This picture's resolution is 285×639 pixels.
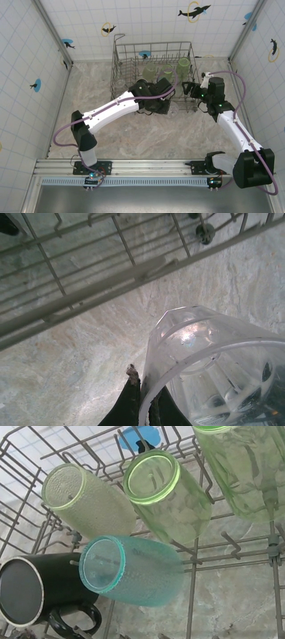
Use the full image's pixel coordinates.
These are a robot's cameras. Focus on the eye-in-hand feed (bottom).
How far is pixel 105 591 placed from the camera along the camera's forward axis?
257 millimetres

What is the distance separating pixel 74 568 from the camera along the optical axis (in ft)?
1.19

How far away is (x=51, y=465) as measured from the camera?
0.68 m

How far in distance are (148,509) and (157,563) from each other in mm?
56

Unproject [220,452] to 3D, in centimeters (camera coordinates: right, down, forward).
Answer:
(6.3, -6.4, 22.7)

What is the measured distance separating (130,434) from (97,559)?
35.7 cm

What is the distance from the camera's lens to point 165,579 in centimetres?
29.2

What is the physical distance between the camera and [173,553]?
31.6 centimetres

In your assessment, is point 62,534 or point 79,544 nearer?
point 79,544

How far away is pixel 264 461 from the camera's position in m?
0.23

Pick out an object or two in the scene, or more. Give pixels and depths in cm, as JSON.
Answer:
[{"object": "dark mug", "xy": [33, 589], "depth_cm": 31.9}, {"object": "tall green cup", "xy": [244, 447], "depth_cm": 21.7}, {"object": "rack floor", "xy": [281, 614], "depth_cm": 25.9}, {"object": "pale green cup", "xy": [87, 502], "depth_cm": 32.7}, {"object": "teal cup", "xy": [131, 571], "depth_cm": 25.7}]

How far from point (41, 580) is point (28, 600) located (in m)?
0.03

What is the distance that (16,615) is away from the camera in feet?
1.08

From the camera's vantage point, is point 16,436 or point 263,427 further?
point 16,436

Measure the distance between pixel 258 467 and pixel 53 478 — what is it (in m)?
0.23

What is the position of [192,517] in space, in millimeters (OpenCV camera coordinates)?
(56, -17, 313)

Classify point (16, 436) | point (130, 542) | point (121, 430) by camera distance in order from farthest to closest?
point (16, 436)
point (121, 430)
point (130, 542)

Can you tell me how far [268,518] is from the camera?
0.30 meters
